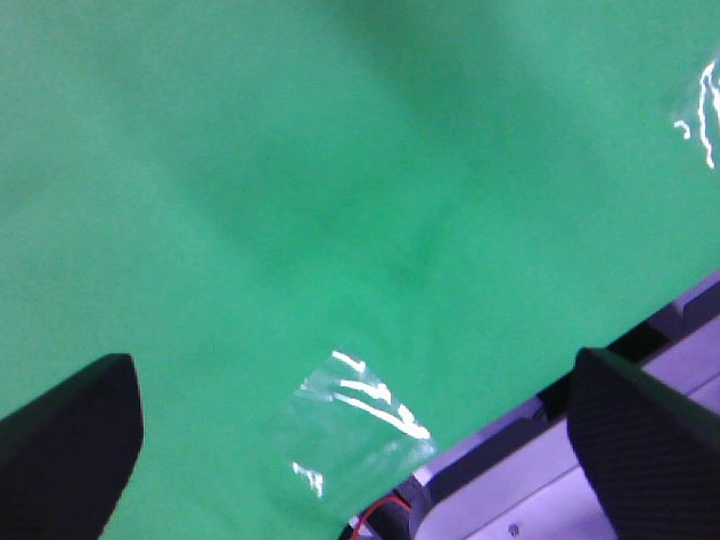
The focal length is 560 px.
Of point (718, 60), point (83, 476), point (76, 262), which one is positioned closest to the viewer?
point (83, 476)

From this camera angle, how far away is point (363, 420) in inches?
10.23

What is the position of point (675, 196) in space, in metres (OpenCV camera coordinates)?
(0.129, -0.030, 0.232)

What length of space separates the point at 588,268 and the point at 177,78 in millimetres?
188

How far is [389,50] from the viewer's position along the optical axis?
0.724ft

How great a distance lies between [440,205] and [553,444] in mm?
115

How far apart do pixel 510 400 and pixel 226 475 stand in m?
0.136

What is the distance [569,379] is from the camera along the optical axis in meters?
0.256

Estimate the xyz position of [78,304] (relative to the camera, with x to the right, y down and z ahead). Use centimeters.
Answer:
(-12.3, 1.5, 24.9)

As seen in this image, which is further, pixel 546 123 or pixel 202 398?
pixel 202 398

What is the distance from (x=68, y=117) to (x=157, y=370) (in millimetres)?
114

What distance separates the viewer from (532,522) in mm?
259

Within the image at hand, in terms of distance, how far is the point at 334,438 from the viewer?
26.1cm

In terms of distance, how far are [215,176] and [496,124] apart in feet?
0.385

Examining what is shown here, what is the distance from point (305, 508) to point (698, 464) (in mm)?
219

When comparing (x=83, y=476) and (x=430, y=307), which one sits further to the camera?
(x=430, y=307)

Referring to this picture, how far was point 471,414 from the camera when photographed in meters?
0.259

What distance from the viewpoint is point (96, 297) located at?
0.248 metres

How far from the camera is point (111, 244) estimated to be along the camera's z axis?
0.792ft

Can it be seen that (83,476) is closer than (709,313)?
Yes

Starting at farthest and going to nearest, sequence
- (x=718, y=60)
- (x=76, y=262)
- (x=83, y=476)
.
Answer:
(x=76, y=262) → (x=718, y=60) → (x=83, y=476)

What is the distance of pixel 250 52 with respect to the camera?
0.222 meters

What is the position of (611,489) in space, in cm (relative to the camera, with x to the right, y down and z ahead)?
(4.7, 4.1, 10.8)
